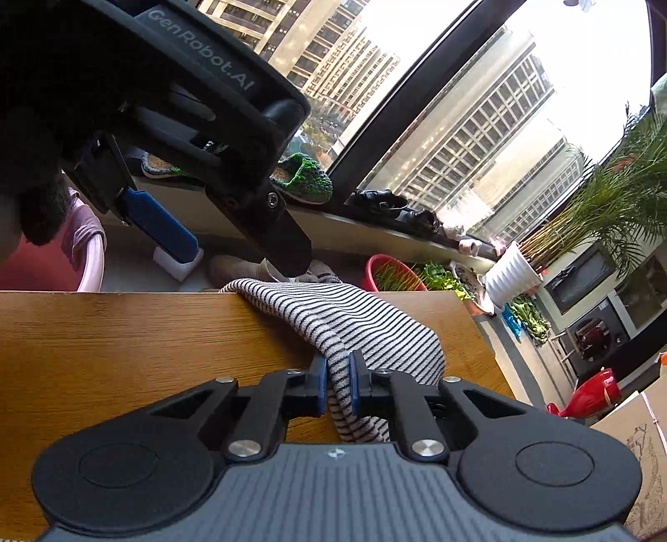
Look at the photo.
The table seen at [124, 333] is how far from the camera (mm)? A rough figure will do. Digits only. 129
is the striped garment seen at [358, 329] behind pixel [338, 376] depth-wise yes
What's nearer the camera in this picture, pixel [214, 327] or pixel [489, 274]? pixel [214, 327]
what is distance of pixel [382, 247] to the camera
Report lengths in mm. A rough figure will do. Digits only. 1221
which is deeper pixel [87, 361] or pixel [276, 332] pixel [276, 332]
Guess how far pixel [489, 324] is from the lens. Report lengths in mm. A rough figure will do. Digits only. 1789
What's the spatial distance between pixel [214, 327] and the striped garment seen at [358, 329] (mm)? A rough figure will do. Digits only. 81
